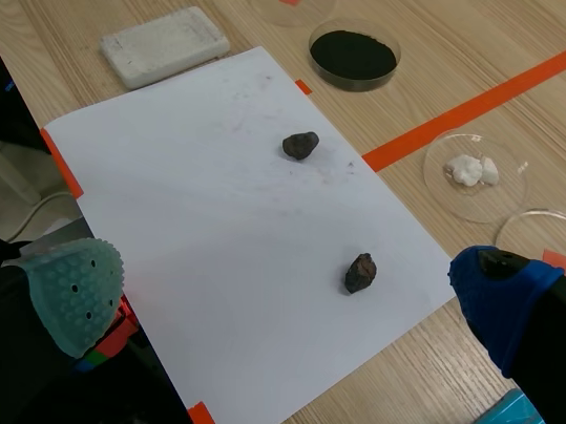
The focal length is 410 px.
measured depth of the white paper sheet located at (237, 236) (cm): 30.2
the white paper sheet located at (237, 236) breadth (cm): 20.6
